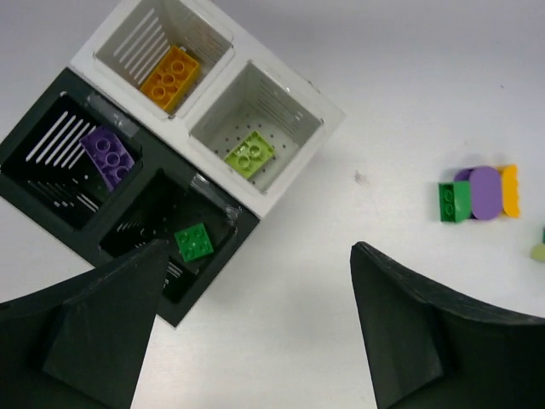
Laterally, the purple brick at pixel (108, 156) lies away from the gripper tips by 14.7 centimetres left.
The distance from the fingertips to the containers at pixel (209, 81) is 16.0 centimetres.
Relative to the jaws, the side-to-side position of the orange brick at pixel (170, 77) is 9.5 centimetres left.
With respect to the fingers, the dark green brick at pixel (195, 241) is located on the left.
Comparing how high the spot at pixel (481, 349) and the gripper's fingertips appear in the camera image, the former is lower.
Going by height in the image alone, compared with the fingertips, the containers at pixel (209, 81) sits higher.
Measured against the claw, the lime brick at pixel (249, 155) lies left.
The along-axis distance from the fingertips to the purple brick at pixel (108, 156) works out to 15.6 centimetres.
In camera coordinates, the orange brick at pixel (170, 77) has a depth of 33.5 centimetres.
